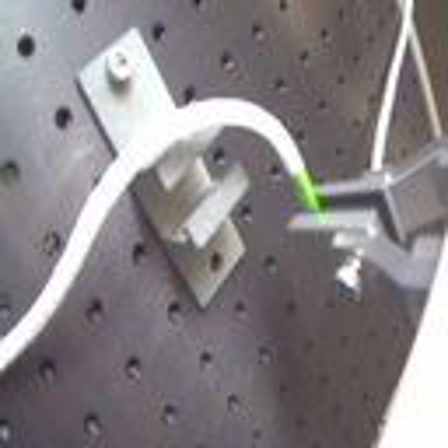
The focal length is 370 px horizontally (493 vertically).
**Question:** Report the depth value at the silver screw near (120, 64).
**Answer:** 13.0 cm

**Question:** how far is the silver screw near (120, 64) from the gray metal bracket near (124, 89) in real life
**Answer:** 0.7 cm

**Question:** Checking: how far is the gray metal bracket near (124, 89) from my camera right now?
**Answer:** 13.3 cm

